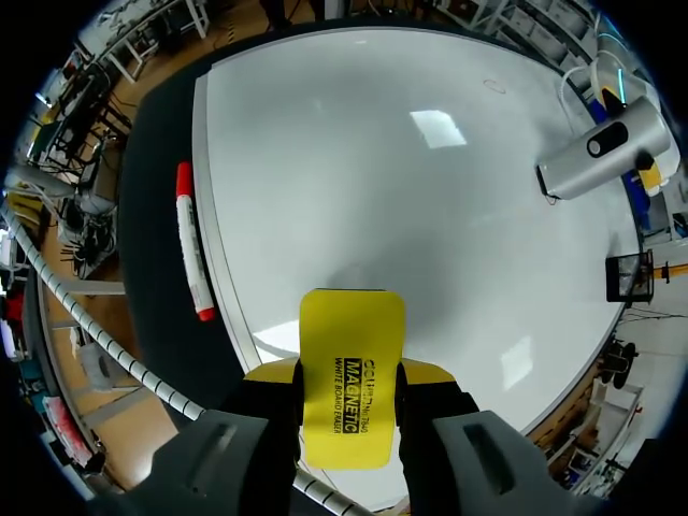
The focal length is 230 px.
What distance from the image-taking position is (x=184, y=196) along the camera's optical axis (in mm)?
154

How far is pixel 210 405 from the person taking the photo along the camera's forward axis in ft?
0.465

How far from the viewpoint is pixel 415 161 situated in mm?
170

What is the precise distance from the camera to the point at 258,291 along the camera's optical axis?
15.3 centimetres

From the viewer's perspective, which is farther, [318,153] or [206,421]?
[318,153]

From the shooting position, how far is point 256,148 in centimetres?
16.4

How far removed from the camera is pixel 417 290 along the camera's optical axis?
0.160 meters

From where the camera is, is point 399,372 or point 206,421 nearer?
point 206,421

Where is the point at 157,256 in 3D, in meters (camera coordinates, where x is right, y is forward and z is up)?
(-0.175, 0.152, 0.006)

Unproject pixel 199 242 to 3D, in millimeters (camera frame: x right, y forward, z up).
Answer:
(-124, 157, 17)

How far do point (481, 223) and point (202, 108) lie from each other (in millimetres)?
308

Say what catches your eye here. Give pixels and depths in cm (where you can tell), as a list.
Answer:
- probe (602, 149)
- marker (190, 241): 15.1 cm
- eraser (353, 370): 9.3 cm

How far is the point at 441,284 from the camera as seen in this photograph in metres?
0.161

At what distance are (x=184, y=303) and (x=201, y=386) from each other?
0.242 feet

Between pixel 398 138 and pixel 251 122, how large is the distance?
13.6 cm

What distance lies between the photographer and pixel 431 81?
0.604ft

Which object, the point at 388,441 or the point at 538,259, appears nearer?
the point at 388,441

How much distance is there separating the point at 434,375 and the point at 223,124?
0.257m
